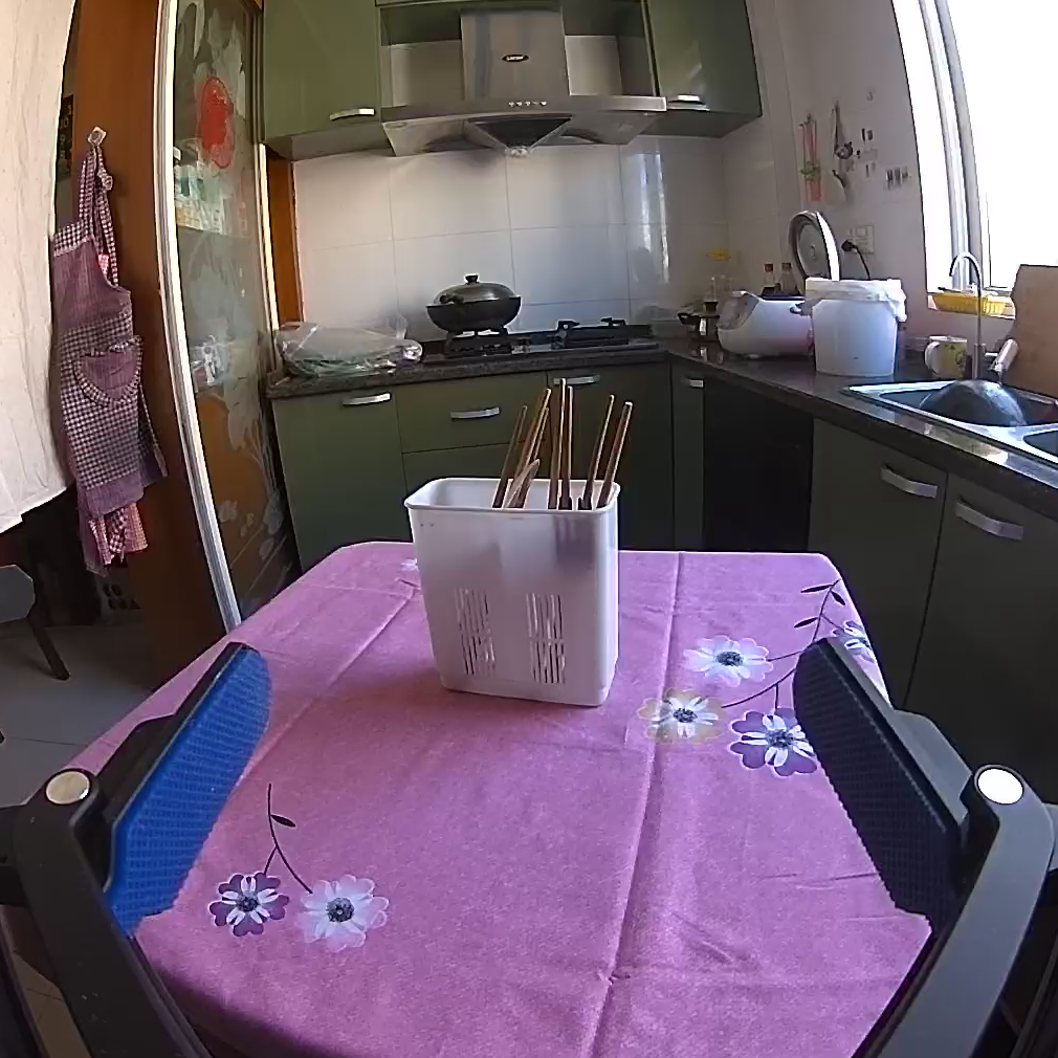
> How wide is the white plastic utensil holder from the gripper's point of view?
Just about 14.1 cm.
> Please determine how far apart the white plastic utensil holder at column 521, row 590 and the pink flowered tablecloth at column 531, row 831 are.
About 16.3 cm apart.
> From where the camera stands, is the white plastic utensil holder or the pink flowered tablecloth closer?
The nearer one is the pink flowered tablecloth.
